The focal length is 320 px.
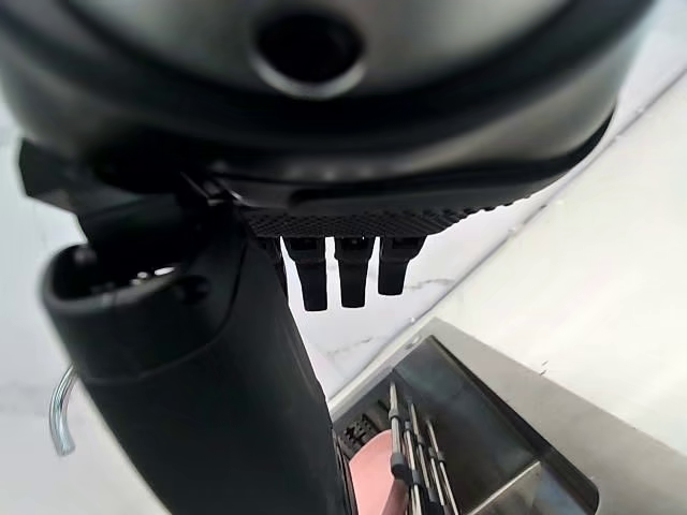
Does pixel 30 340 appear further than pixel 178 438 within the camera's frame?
Yes

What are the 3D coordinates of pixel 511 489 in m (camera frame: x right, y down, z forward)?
(0.085, 0.111, 0.162)

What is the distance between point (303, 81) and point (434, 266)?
538mm

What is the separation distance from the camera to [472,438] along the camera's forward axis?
0.516 ft

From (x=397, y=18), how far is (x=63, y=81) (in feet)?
0.14

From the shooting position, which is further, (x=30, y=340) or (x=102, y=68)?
(x=30, y=340)

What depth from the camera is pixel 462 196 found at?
6.5cm

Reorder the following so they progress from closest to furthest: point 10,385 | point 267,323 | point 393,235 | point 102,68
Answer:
point 102,68, point 267,323, point 393,235, point 10,385

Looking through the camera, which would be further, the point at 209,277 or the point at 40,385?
the point at 40,385

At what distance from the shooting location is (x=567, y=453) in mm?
132

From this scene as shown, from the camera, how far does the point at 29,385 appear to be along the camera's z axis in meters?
0.47

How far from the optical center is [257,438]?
6.4 cm

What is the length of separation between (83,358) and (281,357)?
0.108 feet

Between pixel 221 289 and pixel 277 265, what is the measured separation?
79 millimetres

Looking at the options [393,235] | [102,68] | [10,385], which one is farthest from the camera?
[10,385]

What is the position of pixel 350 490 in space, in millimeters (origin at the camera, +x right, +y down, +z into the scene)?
(3, 76, 111)

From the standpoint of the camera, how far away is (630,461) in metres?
0.12

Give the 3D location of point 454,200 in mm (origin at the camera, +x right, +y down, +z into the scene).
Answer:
(23, -14, 66)

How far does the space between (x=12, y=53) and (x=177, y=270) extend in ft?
0.11

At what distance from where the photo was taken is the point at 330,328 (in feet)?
1.90

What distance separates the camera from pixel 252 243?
0.06 m

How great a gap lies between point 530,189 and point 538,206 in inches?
20.10

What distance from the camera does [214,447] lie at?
0.06m
